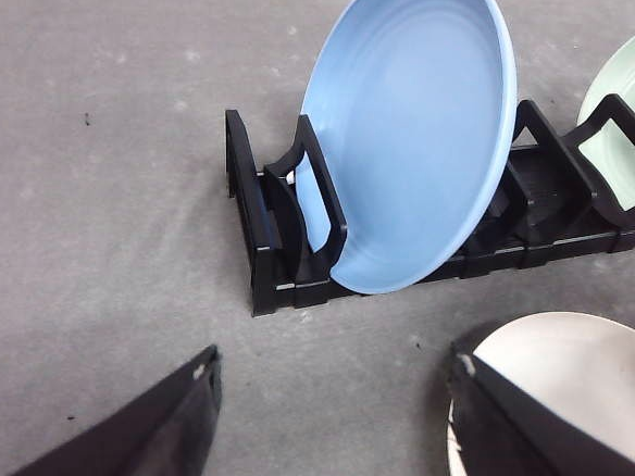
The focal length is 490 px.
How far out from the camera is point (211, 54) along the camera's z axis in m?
0.505

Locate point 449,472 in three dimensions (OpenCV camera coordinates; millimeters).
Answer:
(80, 141, 295)

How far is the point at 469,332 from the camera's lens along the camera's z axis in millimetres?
354

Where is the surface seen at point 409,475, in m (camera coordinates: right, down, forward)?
(0.055, 0.141, 0.292)

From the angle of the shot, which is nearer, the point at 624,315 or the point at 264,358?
the point at 264,358

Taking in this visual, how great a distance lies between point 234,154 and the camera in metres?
0.336

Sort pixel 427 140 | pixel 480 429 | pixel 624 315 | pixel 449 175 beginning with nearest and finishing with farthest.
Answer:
pixel 480 429
pixel 449 175
pixel 427 140
pixel 624 315

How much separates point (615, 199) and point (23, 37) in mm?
563

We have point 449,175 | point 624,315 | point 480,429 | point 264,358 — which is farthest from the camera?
point 624,315

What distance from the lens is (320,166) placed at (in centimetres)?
32.5

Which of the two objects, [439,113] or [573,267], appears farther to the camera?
[573,267]

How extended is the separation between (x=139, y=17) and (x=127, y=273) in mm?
315

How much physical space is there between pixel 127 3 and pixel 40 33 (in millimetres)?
96

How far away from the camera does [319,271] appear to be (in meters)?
0.333

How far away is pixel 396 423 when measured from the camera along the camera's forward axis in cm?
30.9

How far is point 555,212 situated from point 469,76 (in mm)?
168

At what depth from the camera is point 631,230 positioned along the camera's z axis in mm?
397

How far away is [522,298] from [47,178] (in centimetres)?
37.6

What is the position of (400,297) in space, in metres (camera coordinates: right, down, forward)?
(0.062, 0.044, 0.365)

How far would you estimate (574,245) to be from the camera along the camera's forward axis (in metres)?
0.392

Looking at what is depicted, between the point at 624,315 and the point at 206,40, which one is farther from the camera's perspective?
the point at 206,40

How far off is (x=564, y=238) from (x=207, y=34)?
15.84 inches

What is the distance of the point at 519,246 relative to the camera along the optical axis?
377mm
